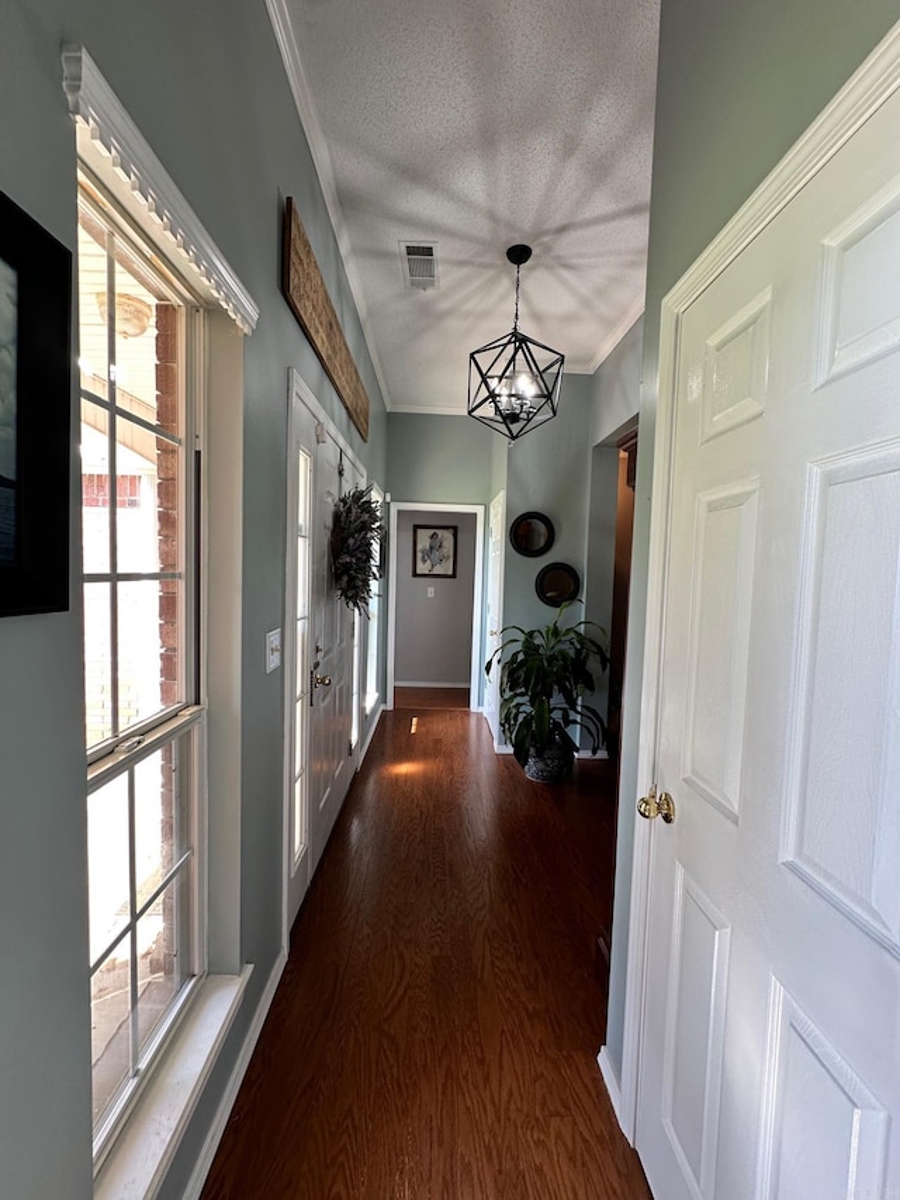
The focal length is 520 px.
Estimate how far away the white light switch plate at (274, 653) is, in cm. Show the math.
Edge pixels: (273, 630), (273, 671)
Physical size ≈ 12.5 cm
Apparent size = 671 - 630 = 41 px
Distance = focal length · physical size / apparent size = 520 · 12.5 / 41 = 158.5 cm
